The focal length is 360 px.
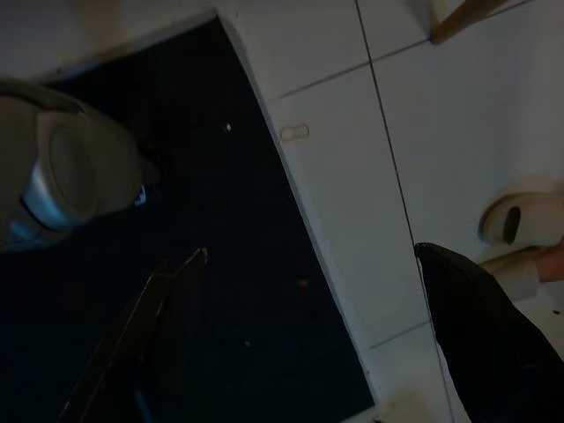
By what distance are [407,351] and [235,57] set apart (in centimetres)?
76.8

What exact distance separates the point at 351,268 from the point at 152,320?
2.332 feet

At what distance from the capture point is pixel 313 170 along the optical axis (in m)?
0.653

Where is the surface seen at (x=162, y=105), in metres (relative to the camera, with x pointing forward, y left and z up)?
(0.562, 0.187, 0.159)

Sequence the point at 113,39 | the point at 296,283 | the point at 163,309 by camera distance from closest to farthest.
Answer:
the point at 163,309 → the point at 113,39 → the point at 296,283

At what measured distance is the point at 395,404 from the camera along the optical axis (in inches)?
35.57

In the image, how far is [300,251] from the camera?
0.709 metres

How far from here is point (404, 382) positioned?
897mm

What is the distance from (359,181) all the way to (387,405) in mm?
600

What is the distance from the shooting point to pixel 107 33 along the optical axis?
52.7 centimetres

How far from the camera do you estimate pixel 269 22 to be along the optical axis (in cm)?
56.3

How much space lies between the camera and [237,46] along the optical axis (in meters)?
0.562

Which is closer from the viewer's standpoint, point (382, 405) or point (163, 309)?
point (163, 309)

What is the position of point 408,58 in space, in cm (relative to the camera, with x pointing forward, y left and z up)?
(62.9, -22.4, 26.1)

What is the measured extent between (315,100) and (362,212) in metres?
0.244

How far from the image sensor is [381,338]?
2.767ft

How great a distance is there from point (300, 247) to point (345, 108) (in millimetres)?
274

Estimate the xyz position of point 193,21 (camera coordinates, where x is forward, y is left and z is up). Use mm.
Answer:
(542, 134, 281)

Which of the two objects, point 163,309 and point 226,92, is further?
point 226,92

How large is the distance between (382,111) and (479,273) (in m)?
0.602

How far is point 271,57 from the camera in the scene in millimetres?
576

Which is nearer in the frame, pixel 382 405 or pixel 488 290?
pixel 488 290

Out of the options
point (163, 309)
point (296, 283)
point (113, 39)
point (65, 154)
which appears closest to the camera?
point (163, 309)
